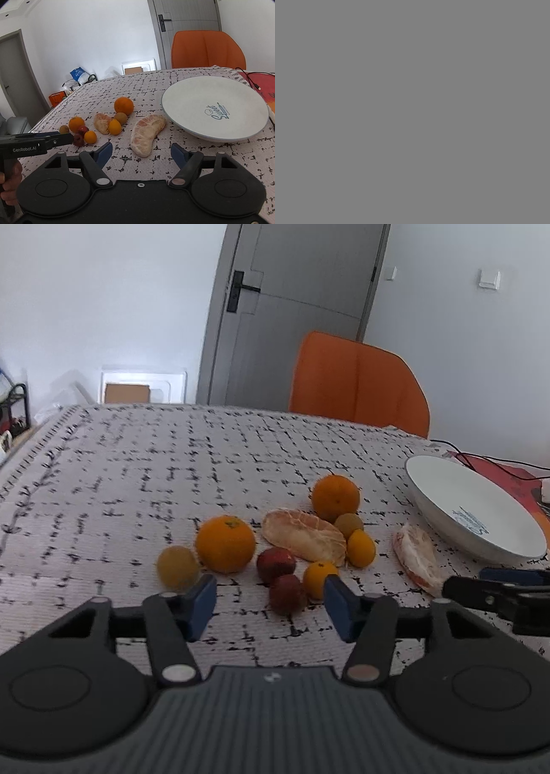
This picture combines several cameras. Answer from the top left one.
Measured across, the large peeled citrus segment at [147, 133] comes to 1.5 in.
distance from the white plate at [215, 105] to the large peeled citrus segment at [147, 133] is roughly 6.1 in
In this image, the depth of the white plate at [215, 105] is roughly 9.2 in.
